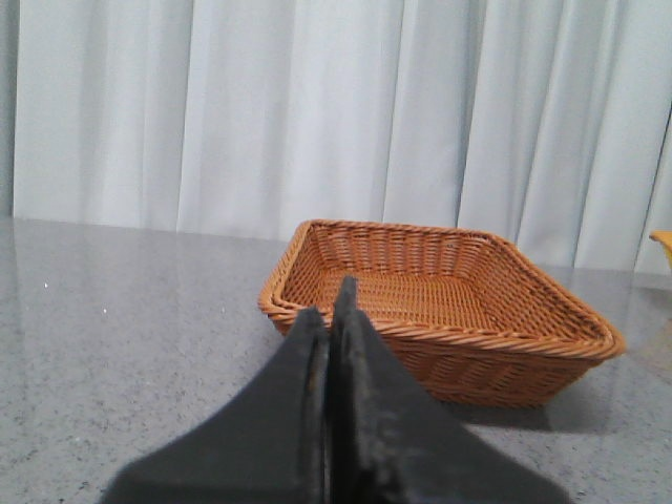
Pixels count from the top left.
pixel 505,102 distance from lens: 30 inches
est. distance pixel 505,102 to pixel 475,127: 2 inches
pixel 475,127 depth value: 30 inches
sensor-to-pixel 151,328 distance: 18 inches
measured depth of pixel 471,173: 30 inches
